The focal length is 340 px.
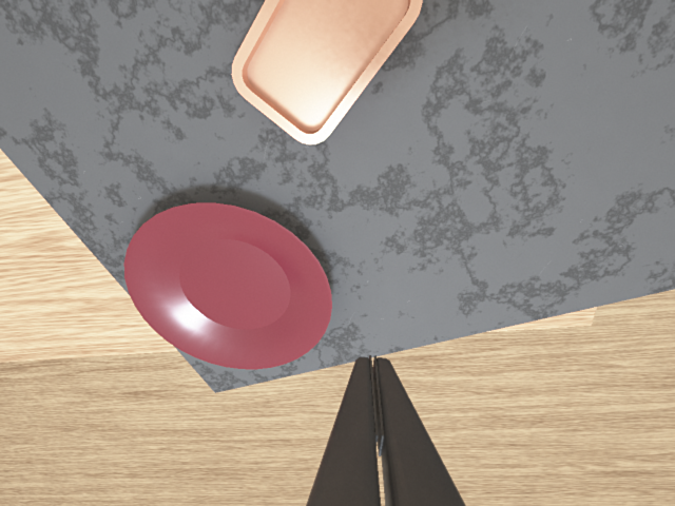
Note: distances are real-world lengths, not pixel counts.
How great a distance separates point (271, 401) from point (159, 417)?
0.74 meters

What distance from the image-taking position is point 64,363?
1810 mm

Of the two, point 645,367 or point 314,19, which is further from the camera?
point 645,367

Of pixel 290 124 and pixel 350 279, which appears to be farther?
pixel 350 279

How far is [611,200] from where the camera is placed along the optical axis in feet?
0.78

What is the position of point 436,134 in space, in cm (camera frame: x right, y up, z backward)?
(6.5, 7.9, -22.3)

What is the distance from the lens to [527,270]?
0.27 m

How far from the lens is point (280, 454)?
2.15m

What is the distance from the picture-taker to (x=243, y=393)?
1.85 m

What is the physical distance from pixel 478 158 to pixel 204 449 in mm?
2542

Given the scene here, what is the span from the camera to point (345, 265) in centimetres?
28.1

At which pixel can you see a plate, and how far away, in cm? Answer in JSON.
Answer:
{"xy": [228, 286], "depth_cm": 29.5}

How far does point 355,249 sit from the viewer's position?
0.27 metres

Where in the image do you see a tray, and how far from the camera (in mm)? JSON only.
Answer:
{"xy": [316, 58], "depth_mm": 202}

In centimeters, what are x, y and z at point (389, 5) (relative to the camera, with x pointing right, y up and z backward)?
(2.9, 13.7, -18.7)

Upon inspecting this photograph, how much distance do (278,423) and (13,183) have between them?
6.580ft

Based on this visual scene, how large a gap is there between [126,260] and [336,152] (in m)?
0.19

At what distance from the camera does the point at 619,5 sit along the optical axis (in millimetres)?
183

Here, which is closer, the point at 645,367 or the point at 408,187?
the point at 408,187
